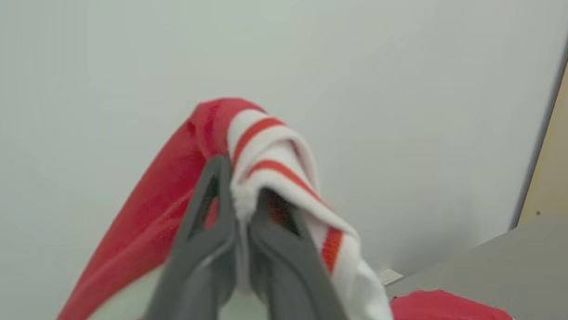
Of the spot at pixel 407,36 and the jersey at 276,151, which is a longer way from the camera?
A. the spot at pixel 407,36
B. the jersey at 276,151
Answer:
A
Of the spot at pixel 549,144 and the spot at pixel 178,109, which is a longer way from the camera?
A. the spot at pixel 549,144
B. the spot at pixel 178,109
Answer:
A
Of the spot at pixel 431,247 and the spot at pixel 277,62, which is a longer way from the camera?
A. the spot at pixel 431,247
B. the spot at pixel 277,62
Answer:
A
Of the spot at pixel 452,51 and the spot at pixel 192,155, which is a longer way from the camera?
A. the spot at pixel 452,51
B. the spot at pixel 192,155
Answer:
A
